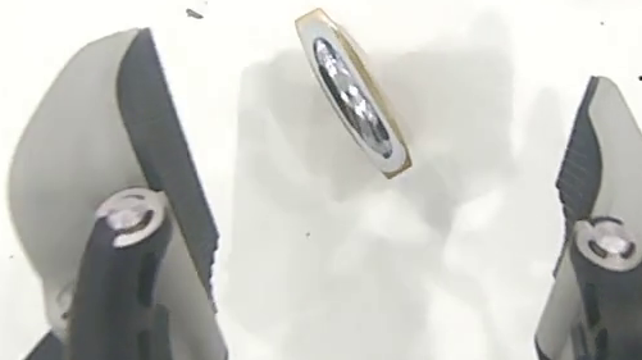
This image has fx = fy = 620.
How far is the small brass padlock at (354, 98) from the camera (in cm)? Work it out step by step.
True size ≈ 4.6 cm
Endpoints: (310, 13), (394, 174)
Size in the image = √((394 − 310)² + (174 − 13)²) = 182 px
Depth = focal length × true size / size in the image = 620 × 4.6 / 182 = 15.7 cm
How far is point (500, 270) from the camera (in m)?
0.185
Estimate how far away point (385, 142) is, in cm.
15.1
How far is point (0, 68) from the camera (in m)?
0.180
